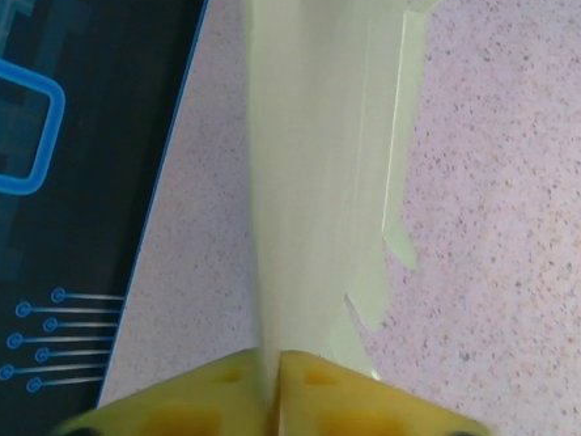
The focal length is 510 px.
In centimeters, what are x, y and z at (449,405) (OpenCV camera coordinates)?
(12.9, 15.2, 42.8)

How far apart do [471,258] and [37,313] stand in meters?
0.48

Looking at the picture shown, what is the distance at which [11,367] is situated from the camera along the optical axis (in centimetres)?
58.1

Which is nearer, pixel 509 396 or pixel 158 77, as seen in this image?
pixel 509 396

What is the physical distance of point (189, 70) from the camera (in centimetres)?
66.4

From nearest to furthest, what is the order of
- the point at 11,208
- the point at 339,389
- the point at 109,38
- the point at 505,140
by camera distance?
the point at 339,389
the point at 505,140
the point at 11,208
the point at 109,38

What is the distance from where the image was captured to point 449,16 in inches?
18.66

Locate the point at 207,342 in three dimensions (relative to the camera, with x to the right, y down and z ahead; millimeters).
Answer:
(-94, 139, 578)

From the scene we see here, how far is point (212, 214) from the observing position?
0.60 meters

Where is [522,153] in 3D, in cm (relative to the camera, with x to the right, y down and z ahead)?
(19.0, -5.3, 42.2)

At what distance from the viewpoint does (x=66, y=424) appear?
0.66 meters

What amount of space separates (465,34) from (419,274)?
8.74 inches

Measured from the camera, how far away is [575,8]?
0.41 metres

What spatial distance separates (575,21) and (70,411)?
0.70 m

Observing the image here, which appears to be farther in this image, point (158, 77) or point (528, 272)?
point (158, 77)

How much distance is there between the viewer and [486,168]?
1.435ft

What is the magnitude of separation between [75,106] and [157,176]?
0.15 metres

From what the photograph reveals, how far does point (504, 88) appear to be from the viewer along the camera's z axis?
0.44m

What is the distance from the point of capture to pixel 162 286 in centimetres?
63.1

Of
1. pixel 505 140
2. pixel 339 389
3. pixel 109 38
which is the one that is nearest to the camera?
pixel 339 389

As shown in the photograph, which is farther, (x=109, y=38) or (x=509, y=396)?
(x=109, y=38)

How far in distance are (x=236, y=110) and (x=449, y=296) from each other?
1.070ft
